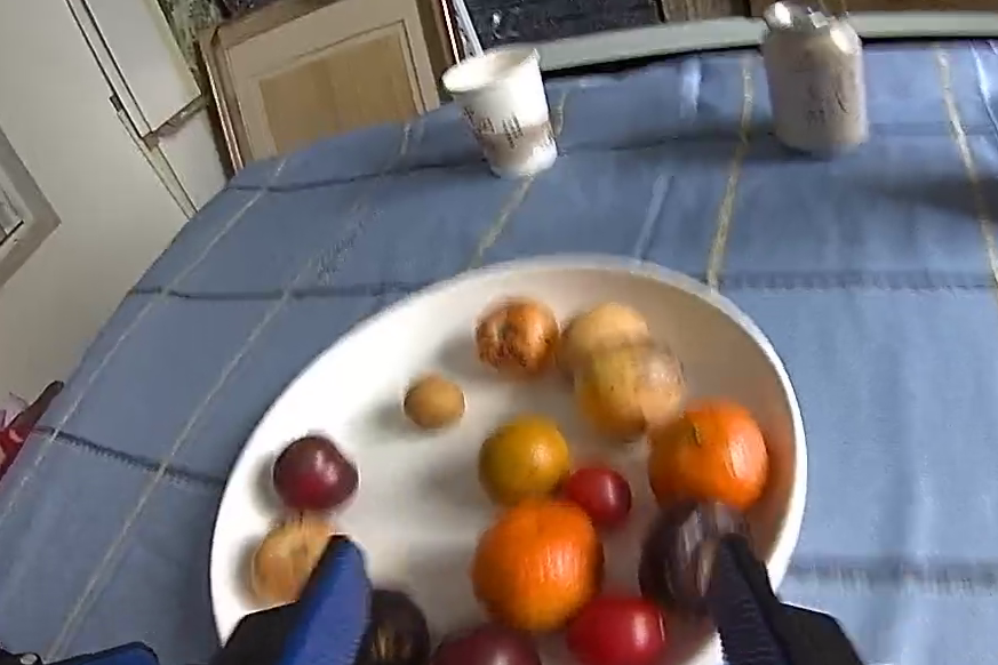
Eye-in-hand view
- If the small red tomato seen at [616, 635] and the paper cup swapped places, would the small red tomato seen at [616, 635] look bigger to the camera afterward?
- No
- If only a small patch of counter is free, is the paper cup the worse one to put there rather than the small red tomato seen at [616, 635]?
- Yes
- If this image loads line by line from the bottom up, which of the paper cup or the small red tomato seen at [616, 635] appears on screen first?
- The small red tomato
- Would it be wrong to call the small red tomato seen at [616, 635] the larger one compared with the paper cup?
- Yes
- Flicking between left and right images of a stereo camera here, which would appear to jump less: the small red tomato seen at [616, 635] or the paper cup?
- The paper cup
